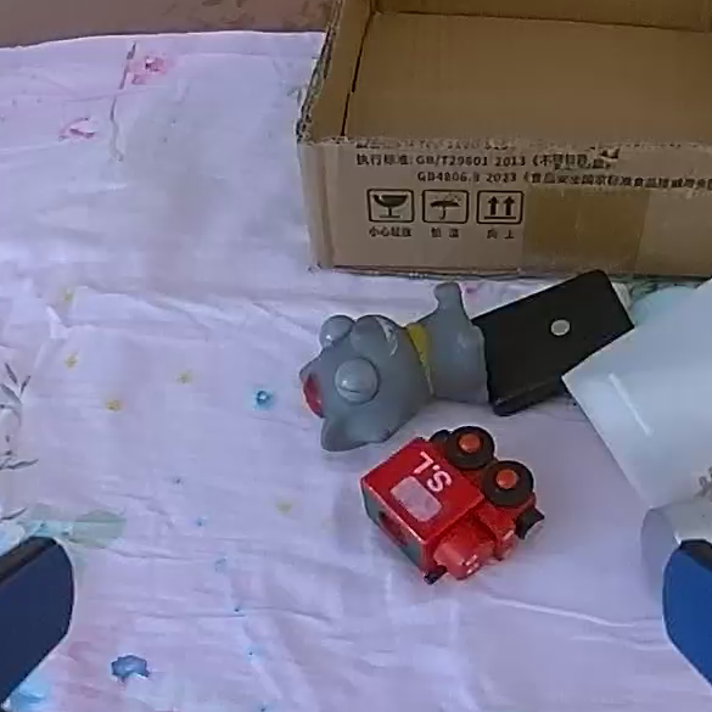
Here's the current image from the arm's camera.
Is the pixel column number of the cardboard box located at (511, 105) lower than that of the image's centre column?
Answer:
no
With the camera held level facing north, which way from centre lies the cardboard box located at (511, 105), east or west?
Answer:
east
